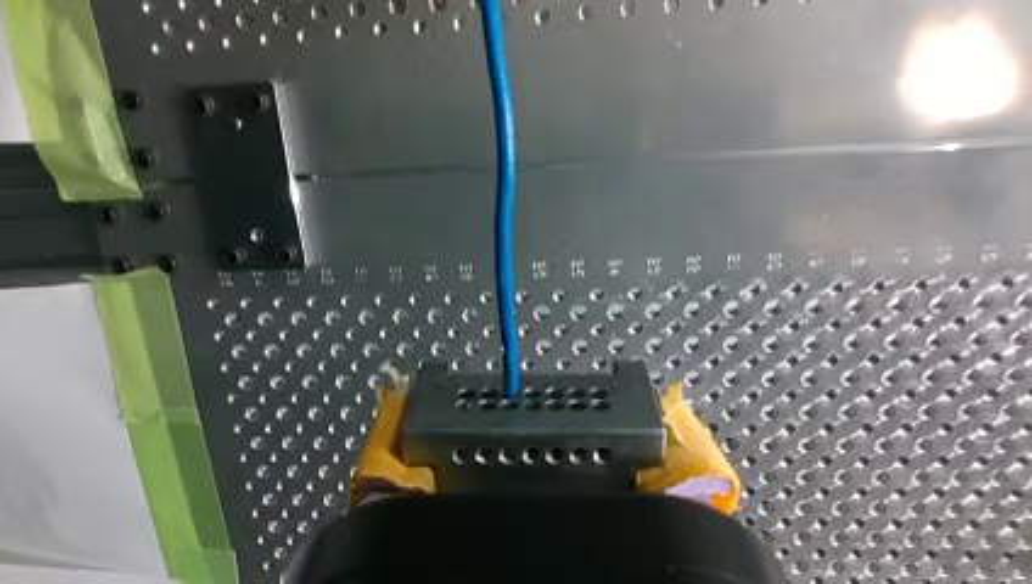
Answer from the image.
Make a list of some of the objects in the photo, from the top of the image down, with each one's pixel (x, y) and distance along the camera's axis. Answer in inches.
green tape: [54, 45]; 15.1 in
black metal plate: [242, 178]; 15.4 in
green tape: [149, 361]; 17.4 in

